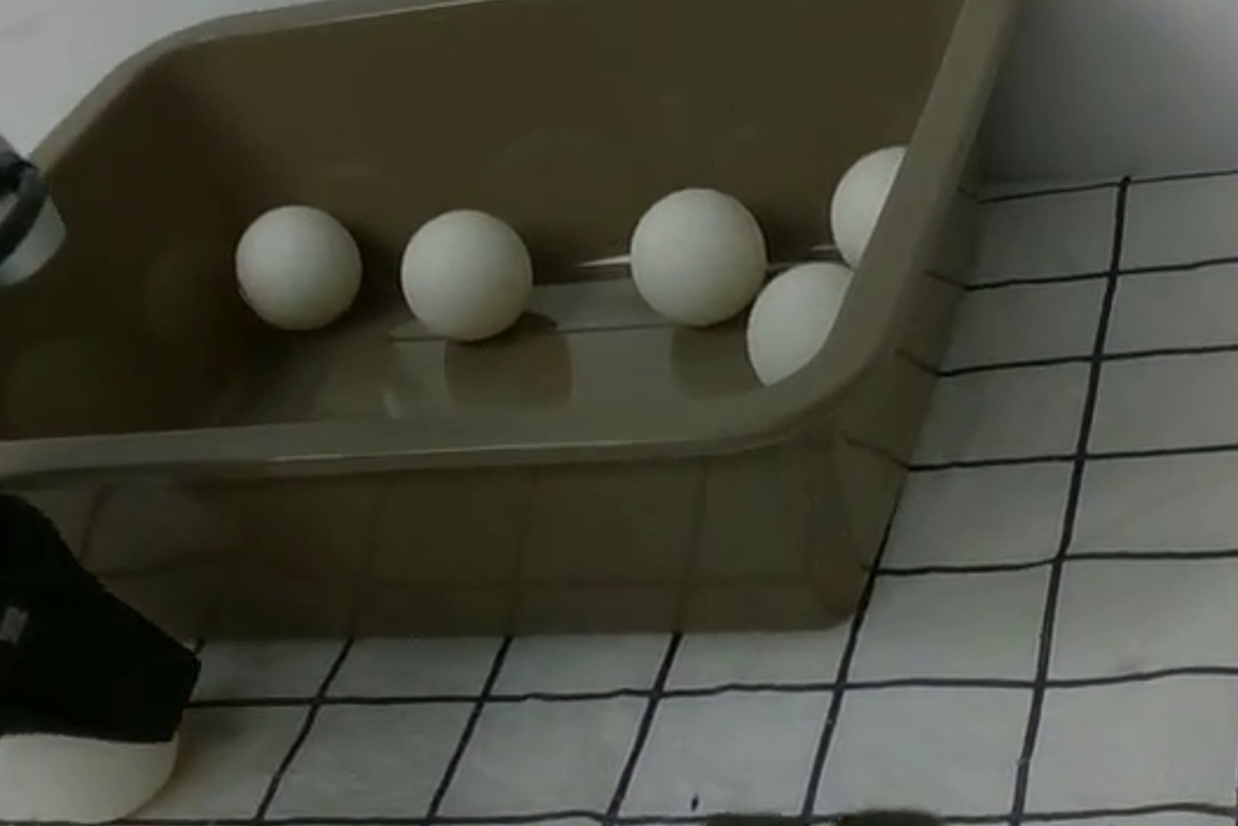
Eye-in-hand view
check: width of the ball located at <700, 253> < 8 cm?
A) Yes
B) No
A
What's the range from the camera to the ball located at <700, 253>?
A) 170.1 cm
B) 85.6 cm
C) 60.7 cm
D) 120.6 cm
C
